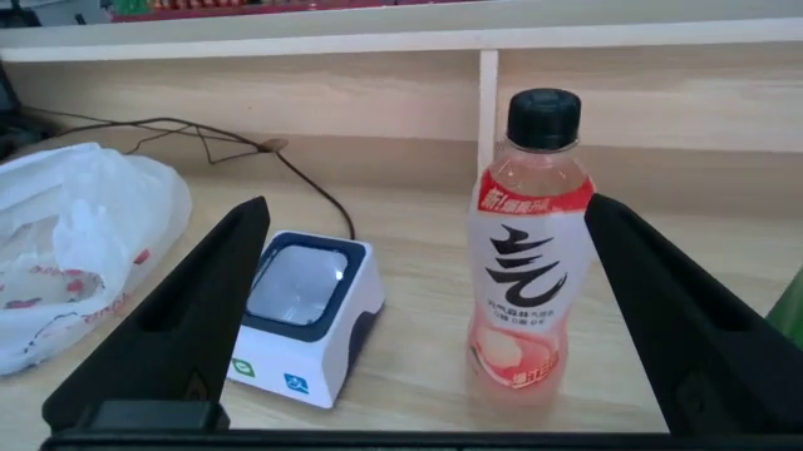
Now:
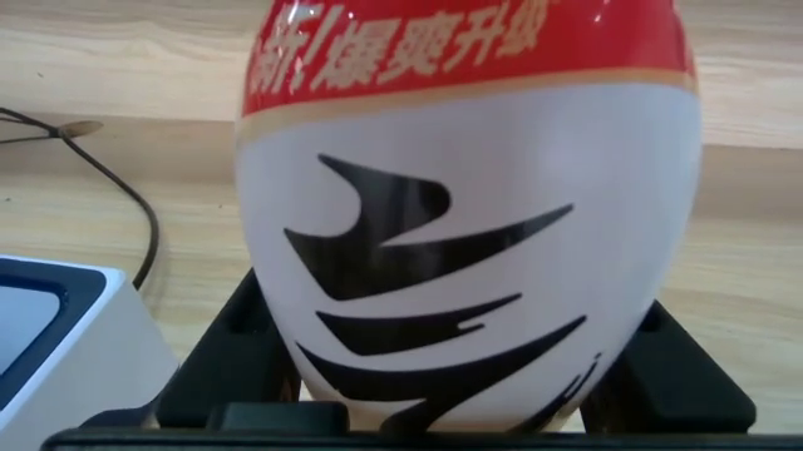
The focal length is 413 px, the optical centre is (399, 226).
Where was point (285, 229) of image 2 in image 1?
[493, 233]
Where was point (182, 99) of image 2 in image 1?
[342, 121]
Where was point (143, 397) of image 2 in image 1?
[377, 309]
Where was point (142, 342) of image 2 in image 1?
[377, 280]
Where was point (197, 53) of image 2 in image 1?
[355, 90]
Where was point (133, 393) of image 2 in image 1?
[374, 306]
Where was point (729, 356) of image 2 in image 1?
hidden
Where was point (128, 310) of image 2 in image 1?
[373, 263]
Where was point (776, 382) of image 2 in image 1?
hidden
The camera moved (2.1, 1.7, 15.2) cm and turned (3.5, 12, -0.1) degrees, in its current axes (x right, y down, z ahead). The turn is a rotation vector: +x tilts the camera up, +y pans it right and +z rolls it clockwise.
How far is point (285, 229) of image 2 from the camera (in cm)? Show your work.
In image 1: (493, 233)
Lens distortion: small
Corrected for the turn = (493, 233) rotated by (-3.5, -12, 0.1) degrees = (405, 258)
Disparity in x = 405 - 285 = 120 px
Pixels from centre = 405 - 399 = 6 px
Depth = (focal length × move right - pixels from centre × move ahead) / disparity = (413 × 2.1 - 6 × 15.2) / 120 = (867.3 - 91.2) / 120 = 776.1 / 120 = 6.5 cm
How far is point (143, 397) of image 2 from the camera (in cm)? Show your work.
In image 1: (377, 309)
Lens distortion: small
Corrected for the turn = (377, 309) rotated by (-3.5, -12, 0.1) degrees = (287, 339)
Disparity in x = 287 - 143 = 144 px
Pixels from centre = 287 - 399 = -112 px
Depth = (focal length × move right - pixels from centre × move ahead) / disparity = (413 × 2.1 - (-112) × 15.2) / 144 = (867.3 - (-1702.4)) / 144 = 2569.7 / 144 = 17.8 cm
